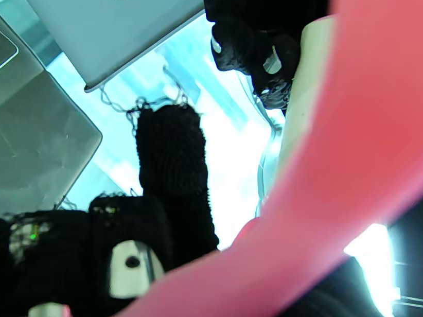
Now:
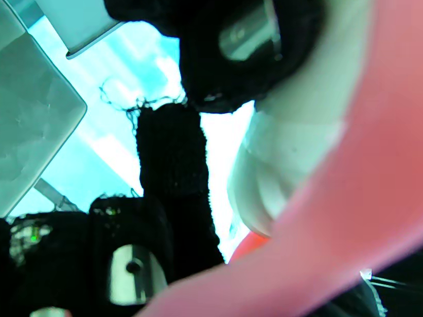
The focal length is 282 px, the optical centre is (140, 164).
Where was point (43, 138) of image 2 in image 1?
[62, 168]
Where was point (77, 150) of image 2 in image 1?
[95, 177]
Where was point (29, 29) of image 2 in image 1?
[47, 67]
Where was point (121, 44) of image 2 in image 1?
[133, 77]
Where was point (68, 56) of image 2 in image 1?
[87, 89]
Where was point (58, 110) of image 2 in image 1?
[75, 140]
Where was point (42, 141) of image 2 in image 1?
[62, 171]
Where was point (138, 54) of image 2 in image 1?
[148, 85]
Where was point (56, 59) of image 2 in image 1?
[73, 93]
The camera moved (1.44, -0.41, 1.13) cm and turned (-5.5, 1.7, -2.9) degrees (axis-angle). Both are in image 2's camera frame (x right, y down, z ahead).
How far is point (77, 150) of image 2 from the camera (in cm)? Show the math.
Match in image 1: (95, 177)
Lens distortion: small
With the camera's turn undone = (95, 177) rotated by (5.5, -1.7, 2.9) degrees = (86, 147)
Disparity in x = 86 - 77 = 9 px, too small to triangulate
Depth ≈ 52.3 cm
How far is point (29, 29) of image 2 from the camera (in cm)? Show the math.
Match in image 1: (47, 67)
Lens distortion: small
With the camera's turn undone = (47, 67) rotated by (5.5, -1.7, 2.9) degrees = (40, 29)
Disparity in x = 40 - 29 = 11 px
Pixels from centre = 40 - 140 = -100 px
Depth = (focal length × move right - pixels from centre × move ahead) / disparity = (282 × 1.44 - (-100) × 1.13) / 11 = (406.08 - (-113)) / 11 = 519.08 / 11 = 47.2 cm
